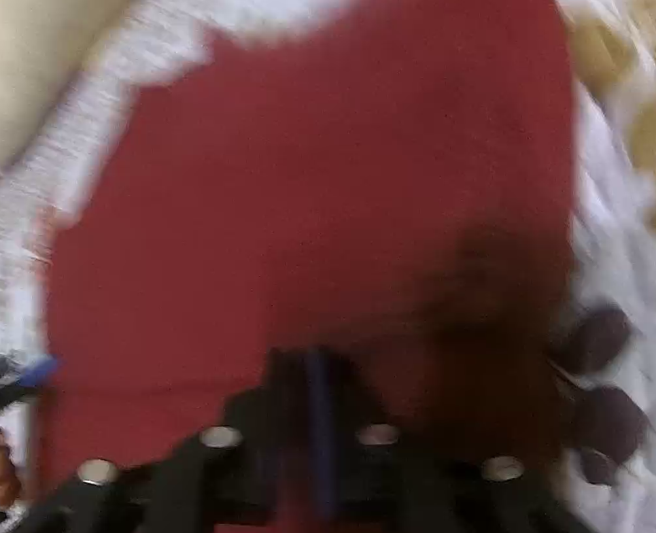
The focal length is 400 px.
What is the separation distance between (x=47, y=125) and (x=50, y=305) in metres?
0.406

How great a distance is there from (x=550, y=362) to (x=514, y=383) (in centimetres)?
1.1

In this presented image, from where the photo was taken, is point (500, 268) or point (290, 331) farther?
point (290, 331)

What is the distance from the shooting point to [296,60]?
181 mm

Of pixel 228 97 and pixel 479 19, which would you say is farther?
pixel 228 97

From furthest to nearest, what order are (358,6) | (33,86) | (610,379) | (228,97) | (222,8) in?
(33,86) → (222,8) → (228,97) → (358,6) → (610,379)

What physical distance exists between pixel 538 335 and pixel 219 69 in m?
0.233

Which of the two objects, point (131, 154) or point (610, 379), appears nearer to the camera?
point (610, 379)

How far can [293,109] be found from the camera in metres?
0.172

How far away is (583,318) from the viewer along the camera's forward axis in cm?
8.2

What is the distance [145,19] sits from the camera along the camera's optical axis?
354 mm

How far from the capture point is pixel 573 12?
0.087 m

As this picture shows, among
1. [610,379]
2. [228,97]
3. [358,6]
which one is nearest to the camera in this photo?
[610,379]

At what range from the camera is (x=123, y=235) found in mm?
264

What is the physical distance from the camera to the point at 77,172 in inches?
15.54

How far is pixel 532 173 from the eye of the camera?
0.093 m

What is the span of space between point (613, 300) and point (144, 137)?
30.6 cm

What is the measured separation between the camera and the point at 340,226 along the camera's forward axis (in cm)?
13.8

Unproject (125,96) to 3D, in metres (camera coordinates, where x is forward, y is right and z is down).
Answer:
(0.340, -0.201, -0.171)

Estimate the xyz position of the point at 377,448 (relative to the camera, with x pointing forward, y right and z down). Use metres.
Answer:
(0.076, 0.011, 0.038)

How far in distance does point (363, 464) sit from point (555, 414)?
0.169 ft

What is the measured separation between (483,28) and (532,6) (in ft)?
0.068

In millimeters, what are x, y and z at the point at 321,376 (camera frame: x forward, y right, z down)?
(103, -1, 29)
